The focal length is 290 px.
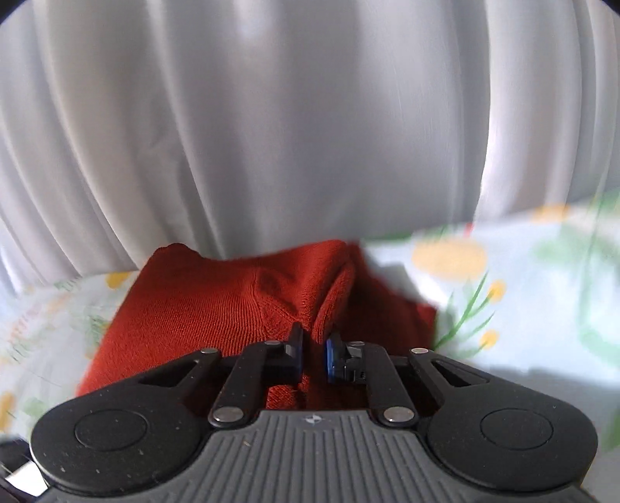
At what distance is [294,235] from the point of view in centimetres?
36.3

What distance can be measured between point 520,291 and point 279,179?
0.266m

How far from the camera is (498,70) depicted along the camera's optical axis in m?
0.195

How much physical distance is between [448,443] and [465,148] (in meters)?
0.301

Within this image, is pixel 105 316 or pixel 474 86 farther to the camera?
pixel 105 316

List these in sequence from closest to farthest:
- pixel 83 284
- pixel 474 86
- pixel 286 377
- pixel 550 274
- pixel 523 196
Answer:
pixel 286 377
pixel 550 274
pixel 474 86
pixel 523 196
pixel 83 284

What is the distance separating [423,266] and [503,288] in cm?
7.2

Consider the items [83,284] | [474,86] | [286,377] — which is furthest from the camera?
[83,284]

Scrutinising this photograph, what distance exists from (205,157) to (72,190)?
0.243 meters

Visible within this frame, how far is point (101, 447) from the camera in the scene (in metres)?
0.037

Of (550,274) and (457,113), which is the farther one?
(457,113)

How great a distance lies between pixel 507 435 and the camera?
4.3cm

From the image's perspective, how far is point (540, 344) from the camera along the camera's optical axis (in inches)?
5.99

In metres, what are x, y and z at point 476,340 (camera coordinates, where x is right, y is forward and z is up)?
(0.116, 0.176, -0.055)

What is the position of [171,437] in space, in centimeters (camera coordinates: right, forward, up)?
(-2.9, 4.5, -3.5)

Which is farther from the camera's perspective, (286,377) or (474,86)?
(474,86)

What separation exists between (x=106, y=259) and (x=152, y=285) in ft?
0.886

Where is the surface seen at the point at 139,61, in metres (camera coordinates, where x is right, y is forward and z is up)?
(-0.194, 0.218, 0.225)

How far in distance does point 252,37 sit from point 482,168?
0.279 meters

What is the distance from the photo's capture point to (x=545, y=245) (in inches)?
8.00

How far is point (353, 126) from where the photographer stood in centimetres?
26.7

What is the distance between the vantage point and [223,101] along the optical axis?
0.827 feet

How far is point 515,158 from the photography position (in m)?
0.249
